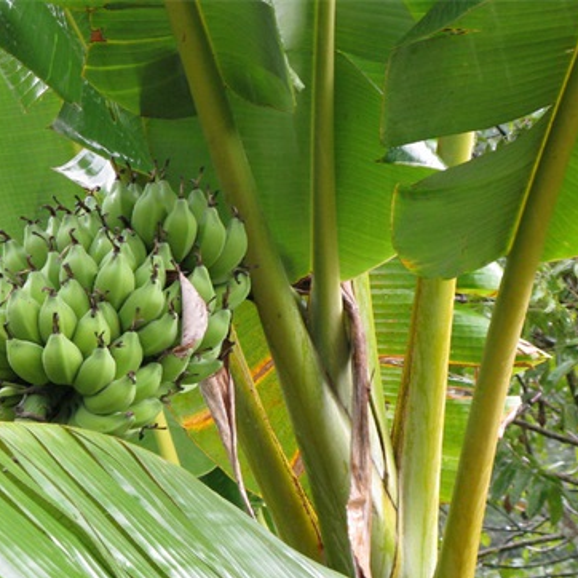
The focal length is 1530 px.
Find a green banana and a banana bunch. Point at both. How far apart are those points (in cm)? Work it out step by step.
Green banana: pixel (230, 251), depth ≈ 241.9 cm
Banana bunch: pixel (104, 310), depth ≈ 222.1 cm
Difference in the image plane ≈ 21.1 cm
Depth difference = 241.9 - 222.1 = 19.8 cm
Distance = √(difference in the image plane² + depth difference²) = √(21.1² + 19.8²) = 28.9 cm
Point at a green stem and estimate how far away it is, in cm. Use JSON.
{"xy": [272, 465], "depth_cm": 258.2}
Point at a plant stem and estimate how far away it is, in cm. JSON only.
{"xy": [420, 439], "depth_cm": 261.5}
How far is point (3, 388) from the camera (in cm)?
230.2
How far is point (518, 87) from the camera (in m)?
2.432
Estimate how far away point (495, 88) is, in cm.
242.2
